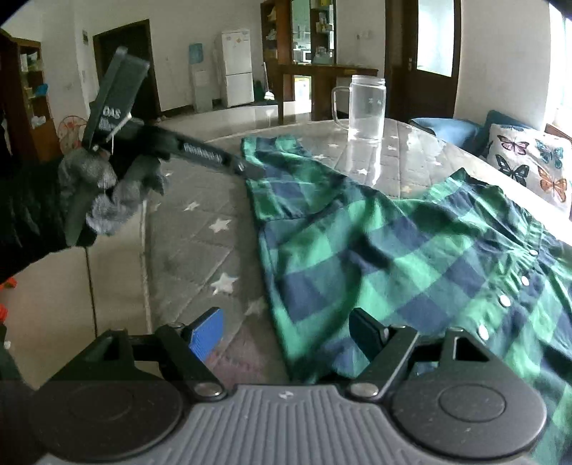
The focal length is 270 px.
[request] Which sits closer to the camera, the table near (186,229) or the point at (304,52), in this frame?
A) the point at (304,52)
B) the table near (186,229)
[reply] B) the table near (186,229)
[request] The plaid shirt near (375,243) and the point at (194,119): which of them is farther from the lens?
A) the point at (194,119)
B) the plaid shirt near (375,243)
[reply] A) the point at (194,119)
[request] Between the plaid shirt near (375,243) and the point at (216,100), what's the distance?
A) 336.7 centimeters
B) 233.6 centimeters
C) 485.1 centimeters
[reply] C) 485.1 centimeters
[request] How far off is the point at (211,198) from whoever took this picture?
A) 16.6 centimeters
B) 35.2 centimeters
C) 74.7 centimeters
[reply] B) 35.2 centimeters
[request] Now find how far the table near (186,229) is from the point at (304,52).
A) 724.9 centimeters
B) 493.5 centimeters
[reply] B) 493.5 centimeters
